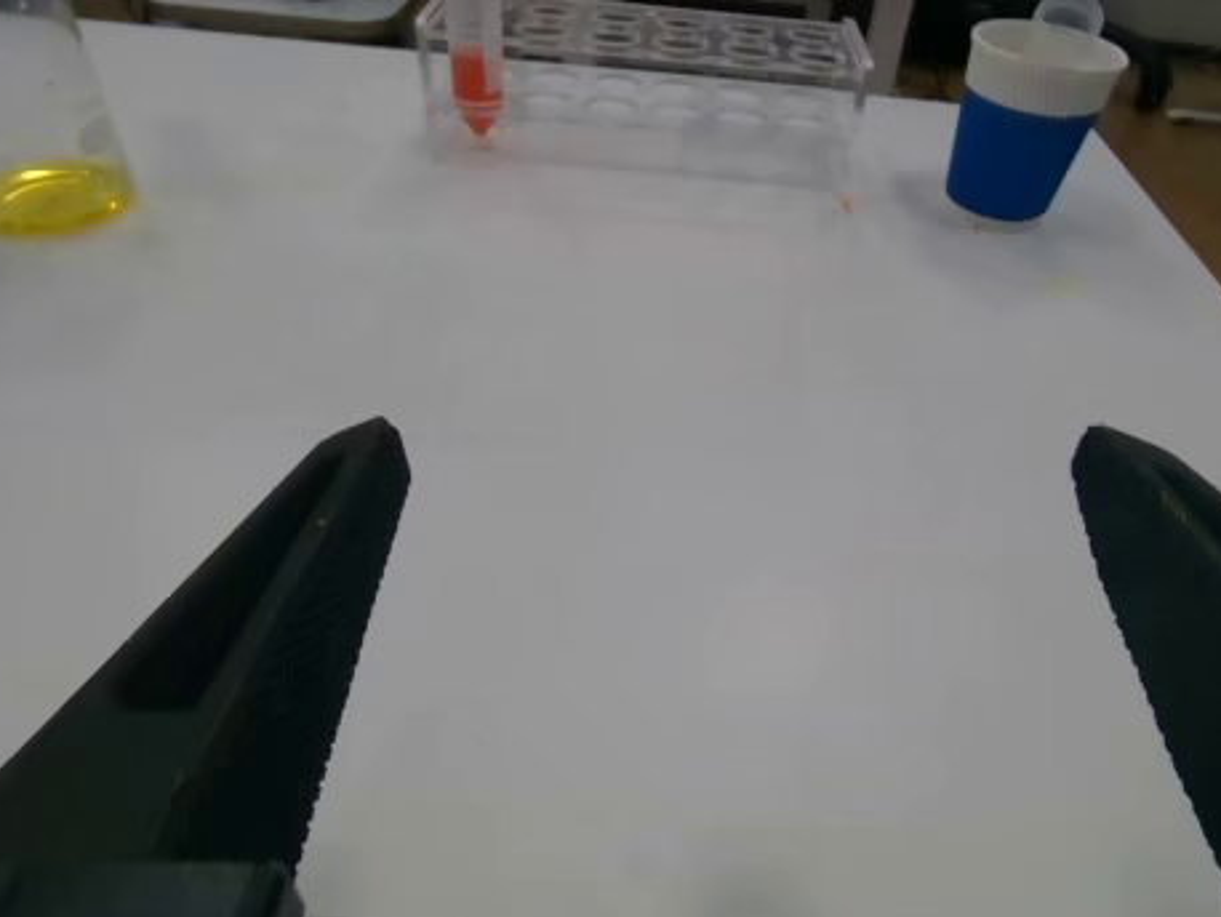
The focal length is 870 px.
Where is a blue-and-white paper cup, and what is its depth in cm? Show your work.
Position in the image: (1035, 102)
Endpoints: (960, 108), (1084, 139)
Span in pixels = √((1084 − 960)² + (139 − 108)²) = 128 px
Physical span ≈ 6.5 cm
Distance from the camera = focal length × physical span / span in pixels = 870 × 6.5 / 128 = 44.2 cm
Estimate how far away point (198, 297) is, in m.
0.384
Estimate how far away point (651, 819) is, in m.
0.233
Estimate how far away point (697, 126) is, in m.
0.481
